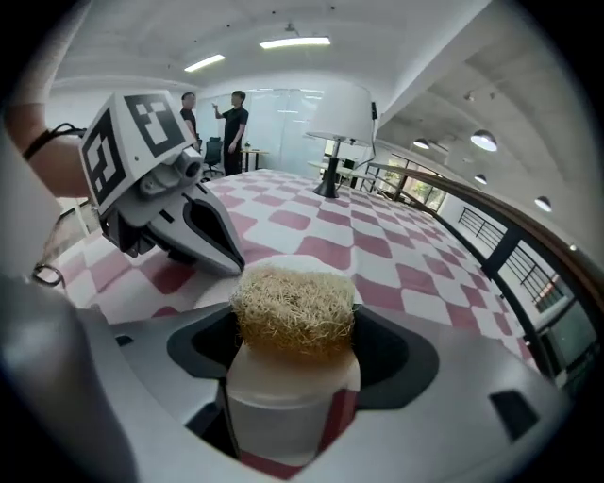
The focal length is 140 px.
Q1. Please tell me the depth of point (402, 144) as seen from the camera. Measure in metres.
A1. 4.167 metres

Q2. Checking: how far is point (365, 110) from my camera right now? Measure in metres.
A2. 0.299 metres

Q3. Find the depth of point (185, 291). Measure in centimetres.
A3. 12.9 centimetres

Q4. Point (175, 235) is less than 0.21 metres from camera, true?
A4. yes

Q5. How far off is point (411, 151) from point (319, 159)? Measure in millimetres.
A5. 4078 millimetres

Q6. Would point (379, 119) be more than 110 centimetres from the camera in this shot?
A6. yes

